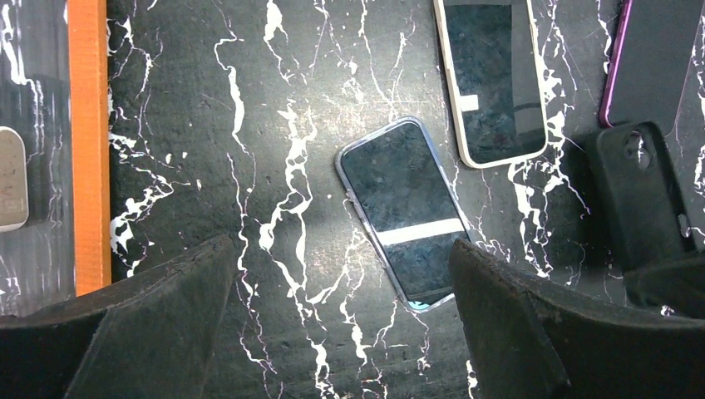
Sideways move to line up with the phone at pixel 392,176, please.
3.9 centimetres right

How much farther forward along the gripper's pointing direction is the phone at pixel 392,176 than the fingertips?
around 11.3 centimetres

